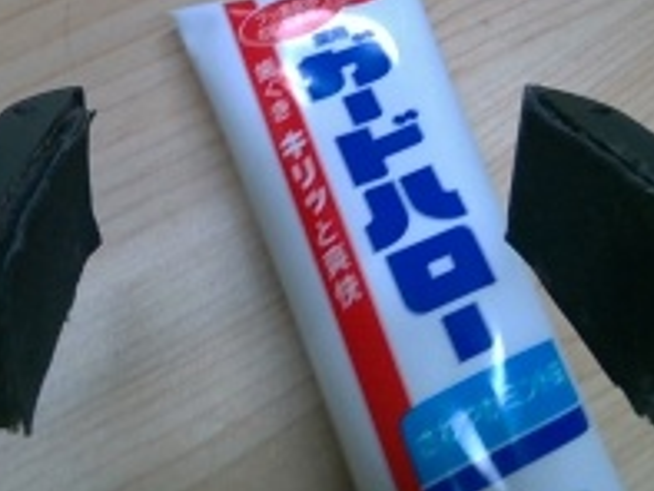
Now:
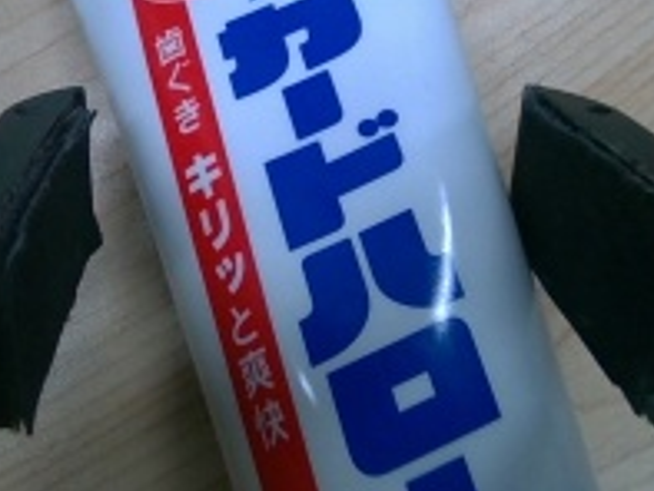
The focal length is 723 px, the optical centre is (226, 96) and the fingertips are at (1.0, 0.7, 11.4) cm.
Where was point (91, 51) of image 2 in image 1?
[200, 79]
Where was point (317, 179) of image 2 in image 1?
[369, 148]
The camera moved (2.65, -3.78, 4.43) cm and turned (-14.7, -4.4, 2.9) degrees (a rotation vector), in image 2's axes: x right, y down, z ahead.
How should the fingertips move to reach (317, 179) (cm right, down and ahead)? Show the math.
Same point in image 1: (369, 148)
Lens distortion: small
Corrected for the turn = (369, 148) rotated by (14.7, 4.4, -2.9) degrees = (429, -49)
Disparity in y = -49 - 179 = -228 px
Pixels from centre = -49 - 96 = -145 px
Depth = (focal length * move down - pixels from centre * move ahead) / disparity = (723 * (-3.78) - (-145) * 4.43) / (-228) = (-2732.94 - (-642.35)) / (-228) = -2090.59 / (-228) = 9.2 cm
Right of the camera = (x - centre x) * depth / focal length = (317 - 226) * 9.2 / 723 = 1.2 cm
Down from the camera = (y - centre y) * depth / focal length = (179 - 96) * 9.2 / 723 = 1.1 cm
From the fingertips = (right, down, depth) - fingertips = (1.2, 1.1, 9.2) - (1.0, 0.7, 11.4) = (0.2, 0.4, -2.2) cm
Is that point where the fingertips would close? yes
